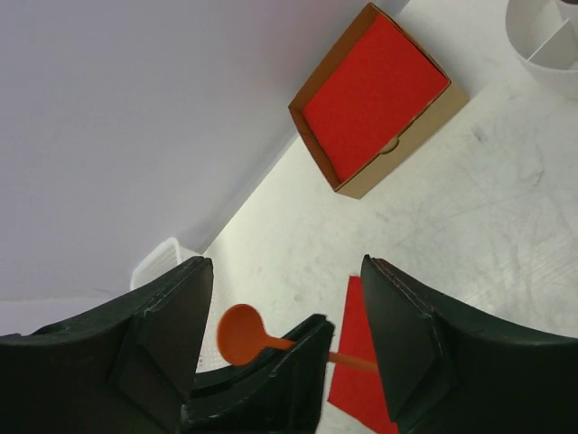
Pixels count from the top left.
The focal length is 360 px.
Question: Estimate the distance from the fingertips to the cardboard box near (446, 103). Measure in inches. Leave out the unit.
Answer: 15.3

Question: Which way is the orange spoon near (241, 334) from the fingertips, left or right, and how far? Measure in inches. Leave out the unit. Use signs: + is right.
Answer: -1.1

Question: Is the gripper going to be short of the orange spoon near (241, 334) even after moving 0.9 inches in the direction it points? Write 1 for yes and 0 for no.
Answer: 0

